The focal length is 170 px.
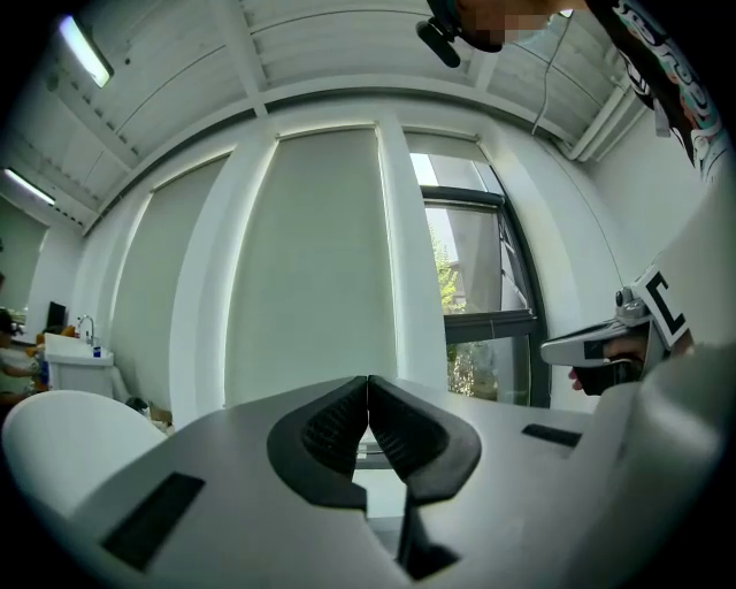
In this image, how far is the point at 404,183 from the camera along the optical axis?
0.695 meters

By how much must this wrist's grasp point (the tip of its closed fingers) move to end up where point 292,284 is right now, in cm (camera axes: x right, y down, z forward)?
(-35.2, -9.5, 65.5)

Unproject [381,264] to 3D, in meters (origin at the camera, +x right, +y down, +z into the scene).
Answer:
(0.062, -0.134, 0.775)

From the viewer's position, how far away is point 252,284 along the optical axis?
772mm

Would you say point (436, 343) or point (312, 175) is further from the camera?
point (312, 175)

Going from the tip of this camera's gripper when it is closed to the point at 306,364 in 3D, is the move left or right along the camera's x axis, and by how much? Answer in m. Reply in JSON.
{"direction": "left", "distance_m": 0.265}

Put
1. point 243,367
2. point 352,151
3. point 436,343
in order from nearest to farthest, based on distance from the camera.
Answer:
1. point 436,343
2. point 243,367
3. point 352,151

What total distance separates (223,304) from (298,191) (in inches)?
29.20

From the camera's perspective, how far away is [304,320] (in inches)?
28.59

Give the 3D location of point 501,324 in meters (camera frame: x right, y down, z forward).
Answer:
(0.732, 0.171, 0.803)

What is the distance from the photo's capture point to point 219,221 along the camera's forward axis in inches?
26.66

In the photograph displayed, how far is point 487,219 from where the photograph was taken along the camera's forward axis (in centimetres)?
107.5

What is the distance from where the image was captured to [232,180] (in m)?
0.752

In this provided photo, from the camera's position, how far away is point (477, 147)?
1.100m

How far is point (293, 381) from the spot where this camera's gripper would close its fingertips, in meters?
0.720

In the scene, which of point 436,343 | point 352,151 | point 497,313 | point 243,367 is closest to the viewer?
point 436,343

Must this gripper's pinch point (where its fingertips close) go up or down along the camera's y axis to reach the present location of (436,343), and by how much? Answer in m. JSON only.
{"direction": "down", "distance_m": 0.103}

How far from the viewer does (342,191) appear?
883 millimetres

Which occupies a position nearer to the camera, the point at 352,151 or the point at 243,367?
the point at 243,367

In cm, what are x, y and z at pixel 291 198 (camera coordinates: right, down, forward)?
(-43.8, -55.2, 88.7)

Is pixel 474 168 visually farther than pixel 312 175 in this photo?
Yes

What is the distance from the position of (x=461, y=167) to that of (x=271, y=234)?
1.513 m

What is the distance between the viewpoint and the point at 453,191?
3.301 feet

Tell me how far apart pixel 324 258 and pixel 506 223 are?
1219 mm

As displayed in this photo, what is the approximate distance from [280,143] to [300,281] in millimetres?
1246

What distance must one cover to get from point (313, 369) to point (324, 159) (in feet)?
4.067

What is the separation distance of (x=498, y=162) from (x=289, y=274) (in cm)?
169.4
